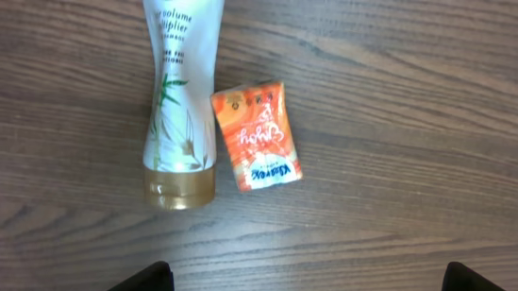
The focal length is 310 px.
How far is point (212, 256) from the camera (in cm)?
28.1
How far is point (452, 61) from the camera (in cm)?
25.4
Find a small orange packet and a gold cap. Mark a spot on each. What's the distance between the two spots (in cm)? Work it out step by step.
Small orange packet: pixel (249, 108), depth ~ 21.2 cm
Gold cap: pixel (178, 192), depth ~ 20.0 cm
Difference across the image ~ 7.2 cm
Depth difference = 21.2 - 20.0 = 1.2 cm
Straight-line distance = sqrt(difference across the image**2 + depth difference**2) = sqrt(7.2**2 + 1.2**2) = 7.3 cm
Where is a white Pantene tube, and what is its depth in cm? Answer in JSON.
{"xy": [184, 20], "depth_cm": 17.0}
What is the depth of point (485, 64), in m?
0.260
